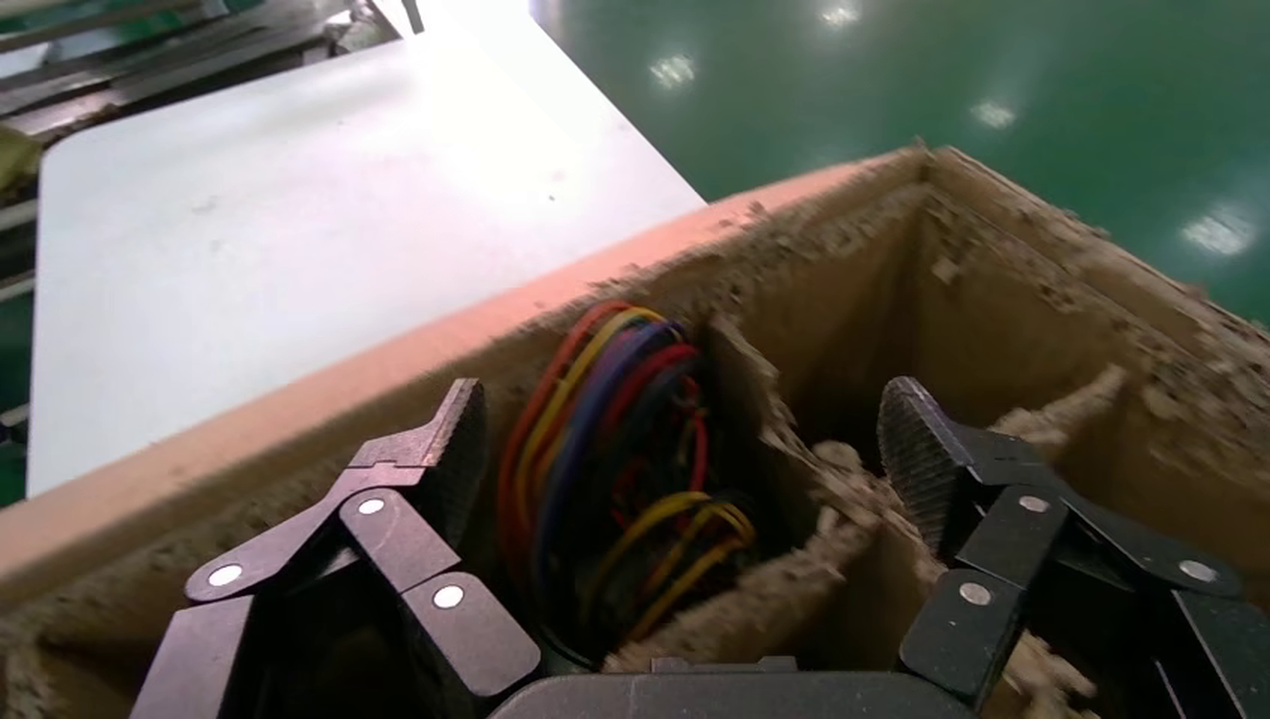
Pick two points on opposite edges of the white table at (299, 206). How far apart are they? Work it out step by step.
Actual size: about 58.4 cm
Opposite edges: (33, 322), (590, 81)
Size in pixels = sqrt((590 - 33)^2 + (322 - 81)^2) = 607 px
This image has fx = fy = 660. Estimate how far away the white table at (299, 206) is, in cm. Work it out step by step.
Distance = focal length * actual size / size in pixels = 660 * 58.4 / 607 = 63.5 cm
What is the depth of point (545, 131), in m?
0.697
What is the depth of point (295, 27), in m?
1.431
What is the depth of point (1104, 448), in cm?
19.9
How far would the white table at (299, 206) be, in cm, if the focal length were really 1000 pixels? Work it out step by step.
Distance = focal length * actual size / size in pixels = 1000 * 58.4 / 607 = 96.2 cm
